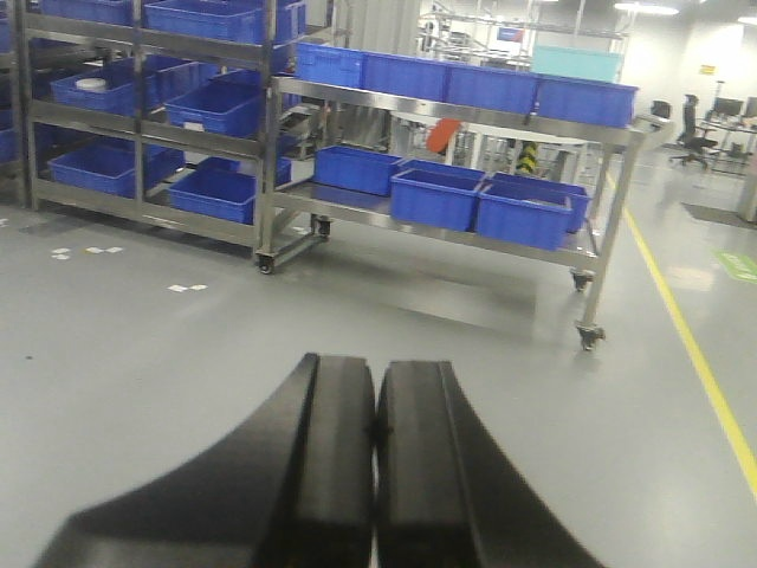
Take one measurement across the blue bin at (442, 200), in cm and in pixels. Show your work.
Real size ≈ 32.9 cm
Edge pixels: (392, 192), (475, 206)
Apparent size = √((475 − 392)² + (206 − 192)²) = 84 px
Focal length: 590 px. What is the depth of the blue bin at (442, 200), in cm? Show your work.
Distance = focal length × real size ÷ apparent size = 590 × 32.9 ÷ 84 = 231.1 cm
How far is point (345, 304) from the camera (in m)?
2.407
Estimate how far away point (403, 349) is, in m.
2.129
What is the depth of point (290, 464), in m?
0.076
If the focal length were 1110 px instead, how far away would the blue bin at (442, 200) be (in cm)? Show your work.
Distance = focal length × real size ÷ apparent size = 1110 × 32.9 ÷ 84 = 434.8 cm
